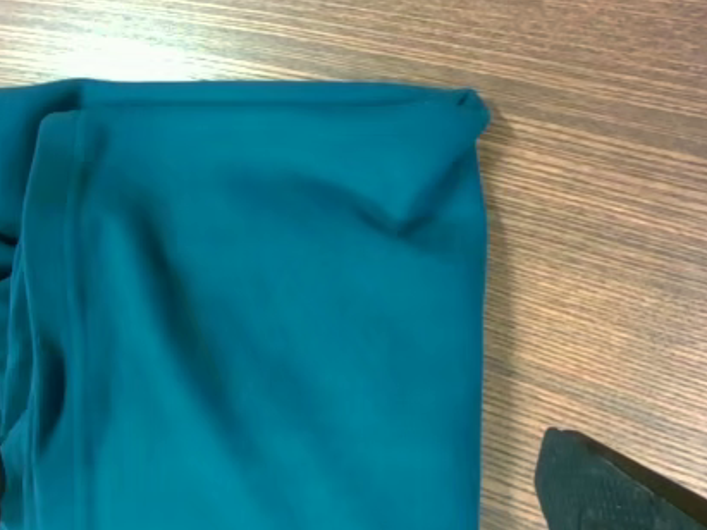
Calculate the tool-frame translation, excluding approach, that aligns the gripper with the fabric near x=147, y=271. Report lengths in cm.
The sideways and vertical offset from the gripper's axis to the fabric near x=147, y=271 is 5.9 cm to the left and 3.7 cm down.
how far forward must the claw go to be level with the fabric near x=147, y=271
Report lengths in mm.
To be level with the fabric near x=147, y=271, the gripper must still advance 143 mm.
